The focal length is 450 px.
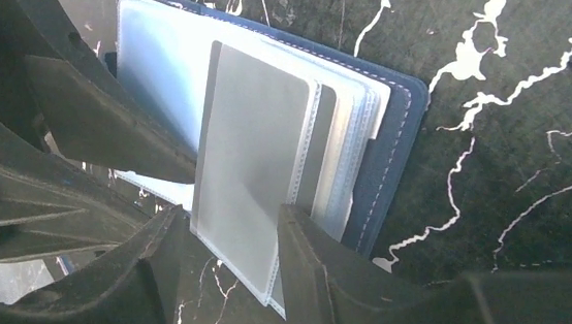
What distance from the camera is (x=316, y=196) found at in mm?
144

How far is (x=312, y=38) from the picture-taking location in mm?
151

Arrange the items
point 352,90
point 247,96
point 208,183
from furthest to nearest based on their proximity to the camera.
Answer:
point 208,183 > point 247,96 > point 352,90

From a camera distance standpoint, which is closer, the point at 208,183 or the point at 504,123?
the point at 504,123

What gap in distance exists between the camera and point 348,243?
150mm

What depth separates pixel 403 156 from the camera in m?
0.134

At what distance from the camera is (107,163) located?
206 mm

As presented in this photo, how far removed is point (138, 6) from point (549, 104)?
15.9 centimetres

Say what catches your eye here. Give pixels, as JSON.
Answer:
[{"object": "clear sleeve", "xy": [252, 162]}]

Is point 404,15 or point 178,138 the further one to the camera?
point 178,138

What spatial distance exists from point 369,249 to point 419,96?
5.1 cm

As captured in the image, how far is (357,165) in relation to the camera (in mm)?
138

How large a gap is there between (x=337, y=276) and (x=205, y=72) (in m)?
0.113

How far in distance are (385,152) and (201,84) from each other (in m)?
0.081

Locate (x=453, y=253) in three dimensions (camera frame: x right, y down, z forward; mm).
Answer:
(47, 26, 133)

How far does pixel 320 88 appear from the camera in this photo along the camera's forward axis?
0.432ft

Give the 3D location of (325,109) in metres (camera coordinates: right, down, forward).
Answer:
(0.011, -0.015, 0.133)

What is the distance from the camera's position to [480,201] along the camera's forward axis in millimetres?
124
